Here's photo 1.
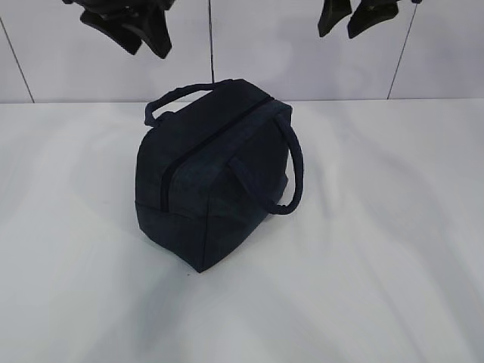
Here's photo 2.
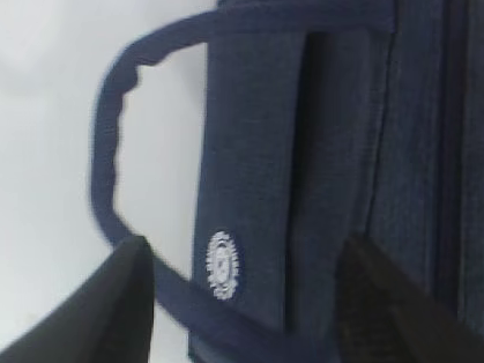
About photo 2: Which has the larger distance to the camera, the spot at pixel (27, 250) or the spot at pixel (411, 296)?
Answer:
The spot at pixel (27, 250), I'd say.
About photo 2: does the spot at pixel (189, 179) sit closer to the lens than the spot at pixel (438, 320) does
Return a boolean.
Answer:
False
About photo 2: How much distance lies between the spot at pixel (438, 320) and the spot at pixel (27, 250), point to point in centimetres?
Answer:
Roughly 30.2 cm.
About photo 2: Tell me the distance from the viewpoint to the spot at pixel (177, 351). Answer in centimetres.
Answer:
I'd say 37.2 cm.
